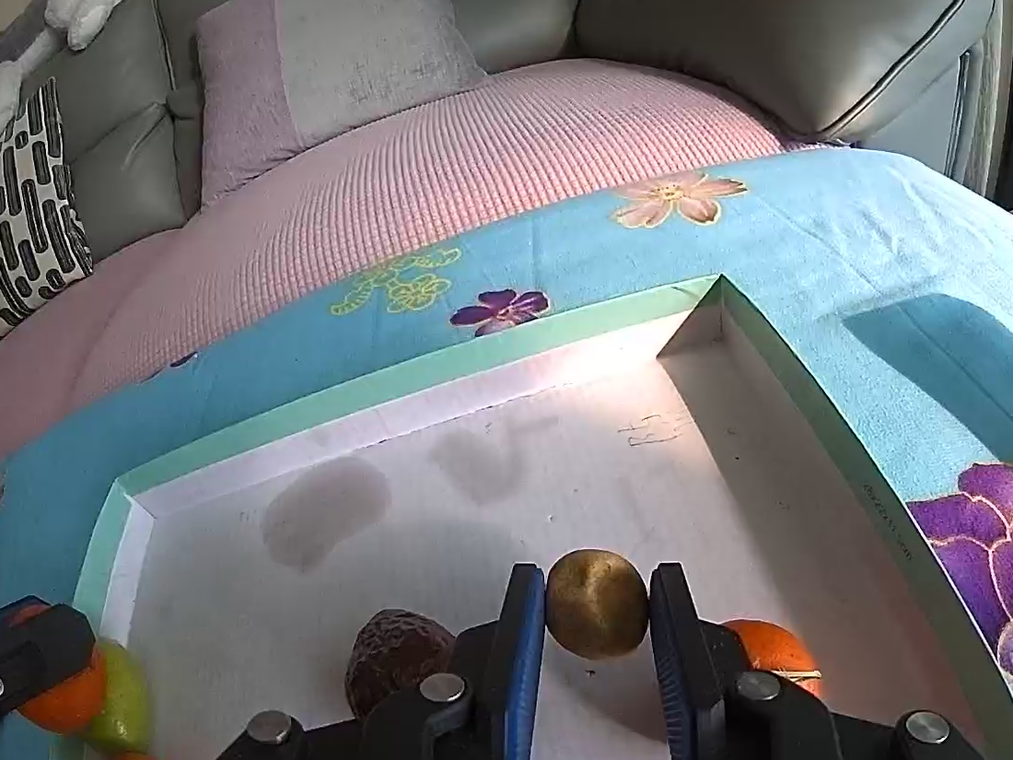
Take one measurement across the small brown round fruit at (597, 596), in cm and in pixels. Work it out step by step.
True size: about 2.5 cm
Edges: (597, 550), (597, 659)
Apparent size = 659 - 550 = 109 px
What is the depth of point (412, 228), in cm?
37.1
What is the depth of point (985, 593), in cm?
13.2
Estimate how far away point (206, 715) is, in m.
0.146
